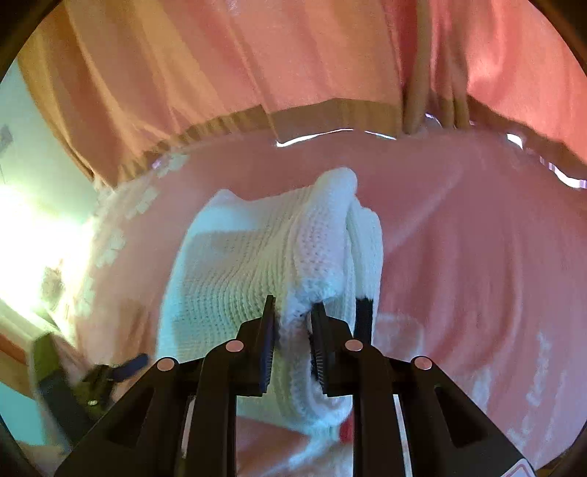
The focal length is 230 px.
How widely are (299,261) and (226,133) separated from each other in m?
0.524

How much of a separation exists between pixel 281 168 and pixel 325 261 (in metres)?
0.350

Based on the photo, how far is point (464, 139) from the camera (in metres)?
0.341

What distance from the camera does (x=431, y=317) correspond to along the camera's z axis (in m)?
0.193

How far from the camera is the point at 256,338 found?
9.0 centimetres

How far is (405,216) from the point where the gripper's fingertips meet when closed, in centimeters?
22.5

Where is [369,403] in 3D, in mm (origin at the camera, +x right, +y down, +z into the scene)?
(24, 47, 53)

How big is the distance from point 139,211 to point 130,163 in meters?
0.213

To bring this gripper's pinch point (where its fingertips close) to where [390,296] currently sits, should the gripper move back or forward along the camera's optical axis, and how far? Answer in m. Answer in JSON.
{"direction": "forward", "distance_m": 0.092}

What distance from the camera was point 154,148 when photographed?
543mm

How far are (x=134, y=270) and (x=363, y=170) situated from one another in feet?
1.609

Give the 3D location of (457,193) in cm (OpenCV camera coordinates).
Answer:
(25.5, -7.8, 27.3)

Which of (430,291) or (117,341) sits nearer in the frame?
(430,291)

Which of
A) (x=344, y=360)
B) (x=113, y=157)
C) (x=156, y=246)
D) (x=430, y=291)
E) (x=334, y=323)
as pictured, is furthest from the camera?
(x=113, y=157)

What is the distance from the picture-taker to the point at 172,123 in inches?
18.96

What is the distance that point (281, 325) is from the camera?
0.109 meters

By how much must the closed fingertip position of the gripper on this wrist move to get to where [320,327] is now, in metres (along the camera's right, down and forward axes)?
(0.012, 0.000, -0.035)

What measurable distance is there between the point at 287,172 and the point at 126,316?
0.424 meters

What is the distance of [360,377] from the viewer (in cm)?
6.4

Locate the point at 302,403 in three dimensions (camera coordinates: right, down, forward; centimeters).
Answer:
(0.7, 8.8, 10.4)

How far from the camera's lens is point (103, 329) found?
0.342 m

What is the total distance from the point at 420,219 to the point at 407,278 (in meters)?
0.093

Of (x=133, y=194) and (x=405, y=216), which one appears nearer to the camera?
(x=405, y=216)

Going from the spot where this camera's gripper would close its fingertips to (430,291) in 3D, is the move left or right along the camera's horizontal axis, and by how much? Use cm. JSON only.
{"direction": "right", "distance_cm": 15.1}

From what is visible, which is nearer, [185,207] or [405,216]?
[405,216]

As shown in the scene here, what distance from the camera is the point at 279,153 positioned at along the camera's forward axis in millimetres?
458

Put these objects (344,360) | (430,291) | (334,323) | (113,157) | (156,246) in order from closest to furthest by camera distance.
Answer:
(344,360), (334,323), (430,291), (156,246), (113,157)
